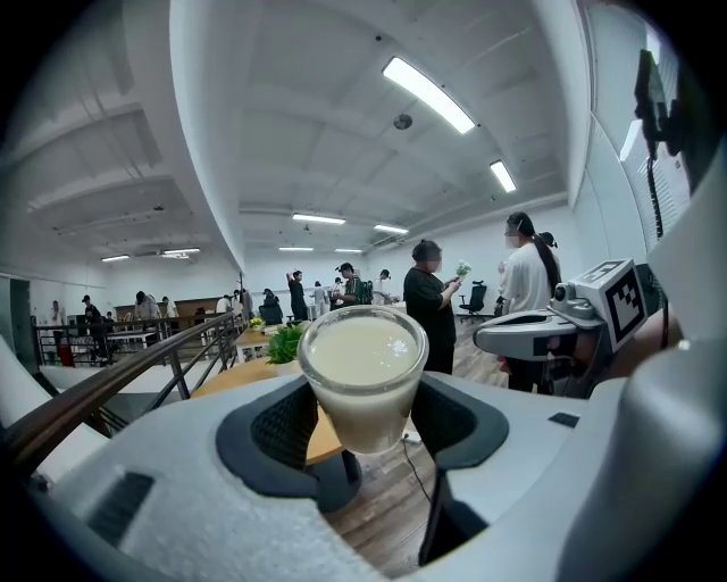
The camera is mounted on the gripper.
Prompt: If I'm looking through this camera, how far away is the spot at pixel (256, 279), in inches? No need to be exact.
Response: 221in, roughly.

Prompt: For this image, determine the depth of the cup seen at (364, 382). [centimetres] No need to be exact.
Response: Roughly 6cm.

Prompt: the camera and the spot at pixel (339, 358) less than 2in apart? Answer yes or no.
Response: No

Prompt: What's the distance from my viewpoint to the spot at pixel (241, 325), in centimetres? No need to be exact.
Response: About 299cm.

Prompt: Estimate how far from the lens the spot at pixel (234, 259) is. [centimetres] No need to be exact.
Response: 332cm, roughly.

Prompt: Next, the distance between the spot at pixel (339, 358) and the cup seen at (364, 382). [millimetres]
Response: About 15mm.

